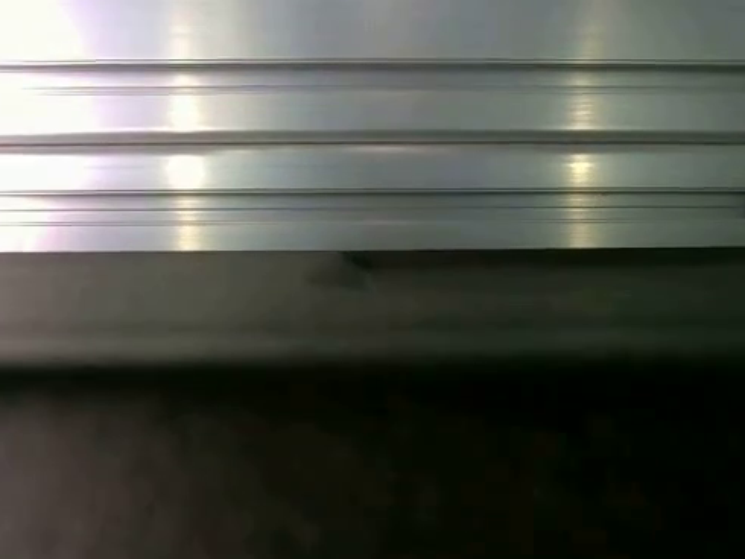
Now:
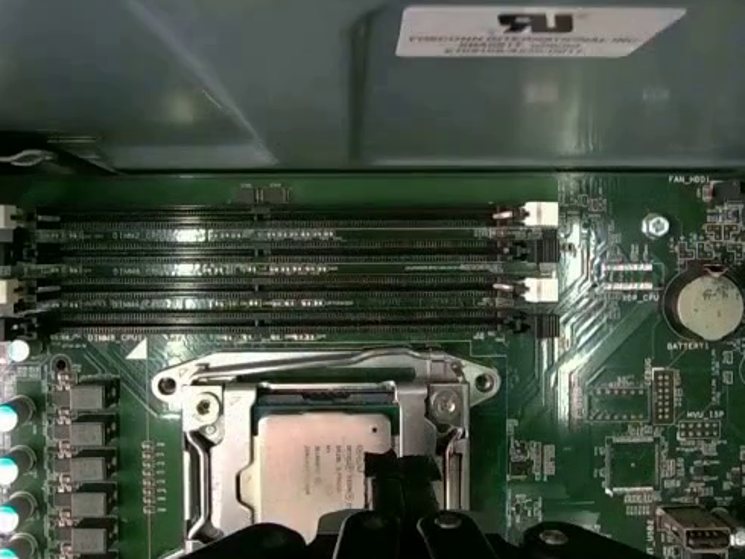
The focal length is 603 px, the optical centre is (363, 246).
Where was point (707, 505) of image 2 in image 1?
out of view
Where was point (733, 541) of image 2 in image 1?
out of view
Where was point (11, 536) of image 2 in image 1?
out of view
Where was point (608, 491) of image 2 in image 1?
out of view
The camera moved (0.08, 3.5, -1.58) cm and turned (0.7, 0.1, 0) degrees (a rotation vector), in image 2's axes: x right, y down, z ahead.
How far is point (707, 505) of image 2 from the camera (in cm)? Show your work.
In image 1: out of view, so can't triangulate
Estimated depth ≈ 18.2 cm
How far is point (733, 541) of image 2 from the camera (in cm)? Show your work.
In image 1: out of view, so can't triangulate
Estimated depth ≈ 16.8 cm
